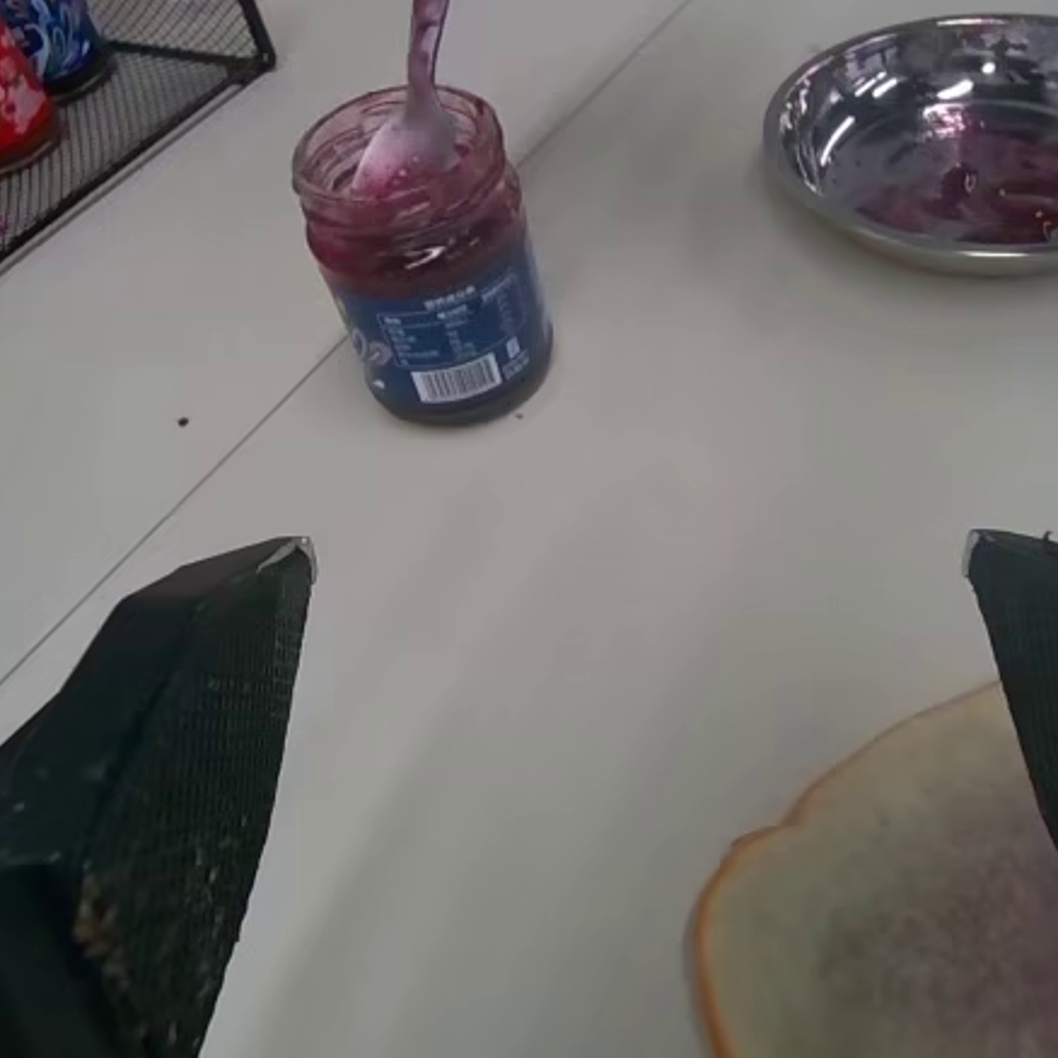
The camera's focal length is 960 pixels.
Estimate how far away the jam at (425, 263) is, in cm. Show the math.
Physical span ≈ 8.9 cm
Endpoints: (386, 92), (462, 424)
Span in the image = sqrt((462 - 386)^2 + (424 - 92)^2) = 341 px
Distance from the camera = focal length * physical span / span in the image = 960 * 8.9 / 341 = 25.1 cm
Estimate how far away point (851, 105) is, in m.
0.327
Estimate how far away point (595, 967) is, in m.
0.180
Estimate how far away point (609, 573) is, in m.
0.237
